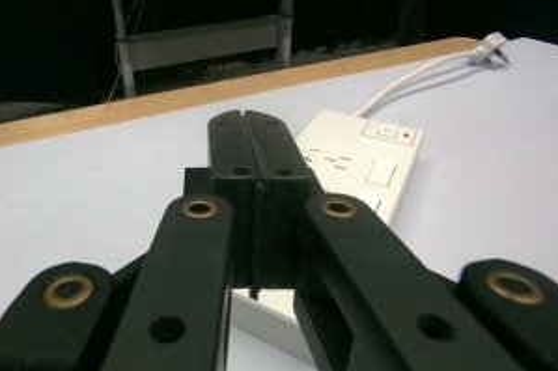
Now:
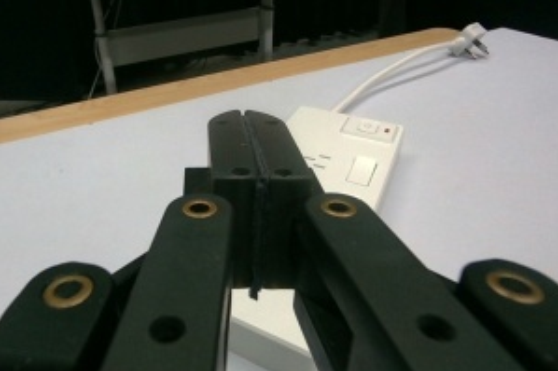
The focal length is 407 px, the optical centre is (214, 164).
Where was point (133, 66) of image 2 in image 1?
[152, 71]
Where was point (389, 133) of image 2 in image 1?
[408, 137]
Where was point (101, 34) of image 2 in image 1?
[122, 39]
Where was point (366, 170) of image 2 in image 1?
[385, 172]
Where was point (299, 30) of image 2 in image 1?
[317, 38]
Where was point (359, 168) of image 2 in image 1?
[378, 170]
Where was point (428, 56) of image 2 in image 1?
[448, 64]
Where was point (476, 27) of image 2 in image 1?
[497, 36]
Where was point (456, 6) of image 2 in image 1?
[476, 16]
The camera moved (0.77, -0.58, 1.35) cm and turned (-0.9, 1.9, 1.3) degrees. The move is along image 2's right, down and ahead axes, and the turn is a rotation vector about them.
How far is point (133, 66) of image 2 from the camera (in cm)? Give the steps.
In image 1: (152, 71)
Lens distortion: small
Corrected for the turn = (152, 71) rotated by (0.9, -1.9, -1.3) degrees = (136, 65)
Disparity in x = 136 - 133 = 3 px, too small to triangulate
Depth: about 193.6 cm
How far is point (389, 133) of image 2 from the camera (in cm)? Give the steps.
In image 1: (408, 137)
Lens distortion: small
Corrected for the turn = (408, 137) rotated by (0.9, -1.9, -1.3) degrees = (391, 127)
Disparity in y = 127 - 133 = -6 px, too small to triangulate
Depth: about 30.8 cm
